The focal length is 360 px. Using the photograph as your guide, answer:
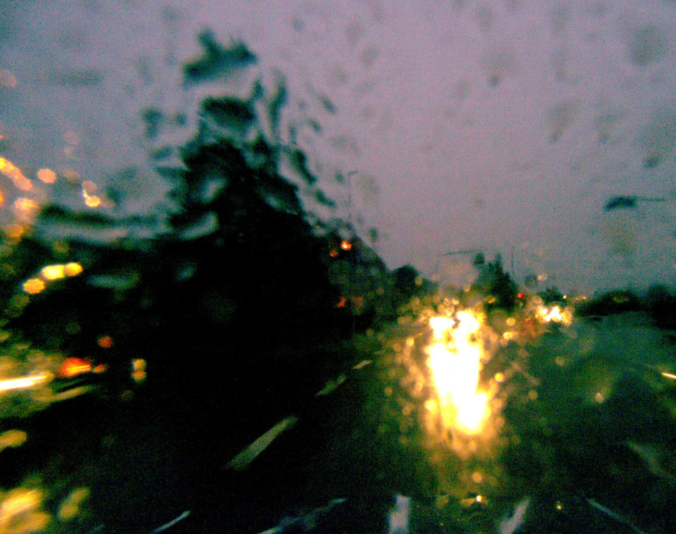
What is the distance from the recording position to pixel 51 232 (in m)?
41.4

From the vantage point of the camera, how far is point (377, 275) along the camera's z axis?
42475 mm

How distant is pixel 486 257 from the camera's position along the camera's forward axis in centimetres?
2455

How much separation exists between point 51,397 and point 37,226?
133 feet

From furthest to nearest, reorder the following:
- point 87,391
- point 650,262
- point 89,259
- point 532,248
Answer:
1. point 89,259
2. point 650,262
3. point 532,248
4. point 87,391

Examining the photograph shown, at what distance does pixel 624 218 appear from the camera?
13627 millimetres

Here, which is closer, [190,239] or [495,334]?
[190,239]

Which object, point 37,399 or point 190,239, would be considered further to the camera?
point 190,239

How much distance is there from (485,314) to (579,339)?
937 inches

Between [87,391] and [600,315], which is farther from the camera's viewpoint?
[600,315]

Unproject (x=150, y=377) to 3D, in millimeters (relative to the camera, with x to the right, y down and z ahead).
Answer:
(-5402, 3387, 11905)

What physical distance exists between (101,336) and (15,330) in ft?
74.8

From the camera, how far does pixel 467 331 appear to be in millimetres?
16510

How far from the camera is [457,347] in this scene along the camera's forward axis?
54.4ft

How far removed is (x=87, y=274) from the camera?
71.4 feet

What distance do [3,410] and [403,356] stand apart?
9.99 meters

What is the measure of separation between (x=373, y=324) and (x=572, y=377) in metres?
18.1

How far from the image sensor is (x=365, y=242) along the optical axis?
48645 mm

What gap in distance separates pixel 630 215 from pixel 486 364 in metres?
10.2

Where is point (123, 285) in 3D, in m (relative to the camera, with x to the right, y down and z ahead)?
(-12.14, 1.28, 24.42)

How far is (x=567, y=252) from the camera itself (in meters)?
20.8

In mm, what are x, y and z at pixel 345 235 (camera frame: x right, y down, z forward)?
(1490, -3480, 43256)

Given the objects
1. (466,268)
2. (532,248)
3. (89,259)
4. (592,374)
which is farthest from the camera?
(89,259)
